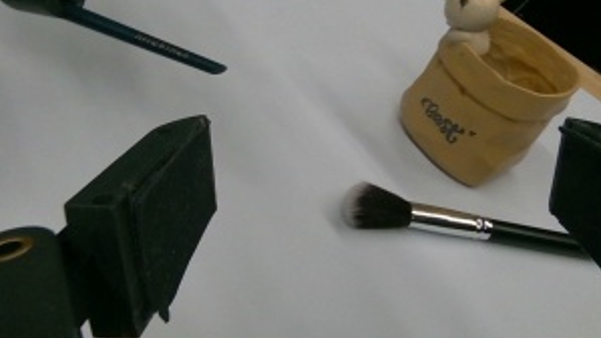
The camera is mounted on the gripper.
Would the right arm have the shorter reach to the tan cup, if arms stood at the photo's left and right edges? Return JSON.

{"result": "yes"}

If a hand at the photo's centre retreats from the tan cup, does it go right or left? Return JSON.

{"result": "left"}

